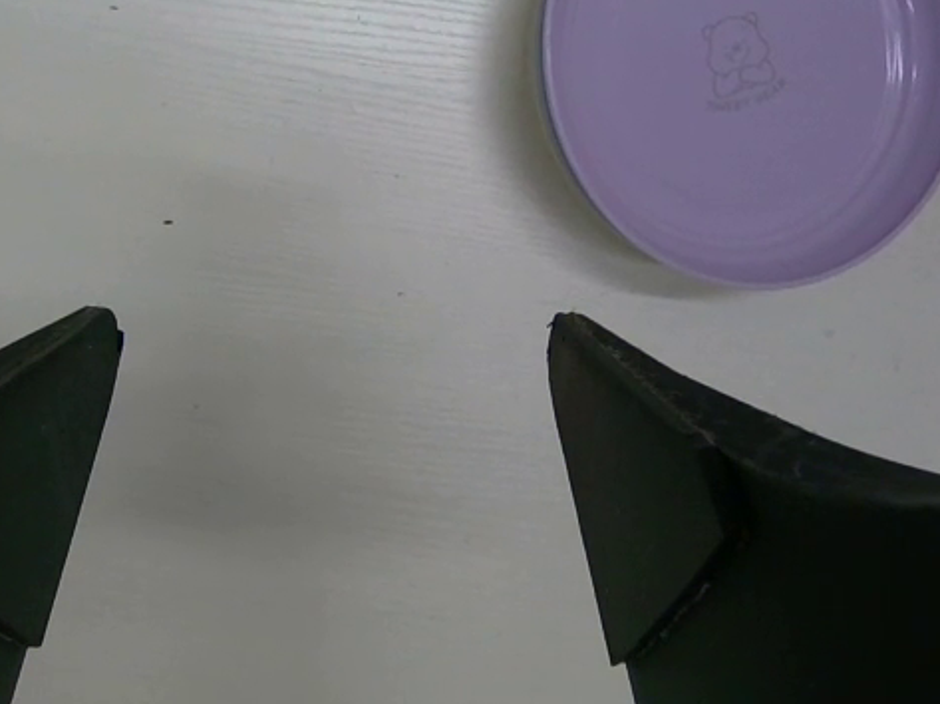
Input: How far does the TCP still need to travel forward to reach the level of the purple plate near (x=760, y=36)?
Output: 20.7 centimeters
Input: For the purple plate, what's the left/right correction for the gripper?
Output: Right by 18.3 centimeters
